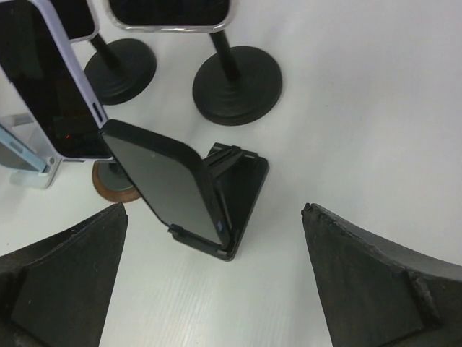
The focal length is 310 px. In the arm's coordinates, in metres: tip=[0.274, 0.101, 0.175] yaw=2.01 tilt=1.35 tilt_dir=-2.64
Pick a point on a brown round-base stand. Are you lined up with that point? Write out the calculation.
Brown round-base stand: pixel (115, 188)
Going straight down, the gripper lands at: (259, 268)
Offset right in the image ≈ -0.160 m
Offset up in the image ≈ 0.095 m
Image right, in the arm's axes = (cos(yaw), sin(yaw)) = (cos(2.01), sin(2.01)) = (-0.425, 0.905)
Image up, in the arm's axes = (-sin(yaw), cos(yaw)) = (-0.905, -0.425)
Move = offset right × image right + offset up × image up = -0.160 × (-0.425, 0.905) + 0.095 × (-0.905, -0.425) = (-0.018, -0.185) m
Target = tip + move = (0.274, 0.101) + (-0.018, -0.185) = (0.256, -0.084) m
Length of the move = √((-0.018)² + (-0.185)²) = 0.186 m
Lined up (within 0.02 m)? 0.186 ≥ 0.02, so no
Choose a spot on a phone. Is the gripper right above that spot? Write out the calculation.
Phone: pixel (17, 27)
Going straight down, the gripper lands at: (259, 268)
Offset right in the image ≈ -0.148 m
Offset up in the image ≈ 0.150 m
Image right, in the arm's axes = (cos(yaw), sin(yaw)) = (cos(2.01), sin(2.01)) = (-0.425, 0.905)
Image up, in the arm's axes = (-sin(yaw), cos(yaw)) = (-0.905, -0.425)
Move = offset right × image right + offset up × image up = -0.148 × (-0.425, 0.905) + 0.150 × (-0.905, -0.425) = (-0.073, -0.198) m
Target = tip + move = (0.274, 0.101) + (-0.073, -0.198) = (0.201, -0.097) m
Length of the move = √((-0.073)² + (-0.198)²) = 0.211 m
Lined up (within 0.02 m)? 0.211 ≥ 0.02, so no
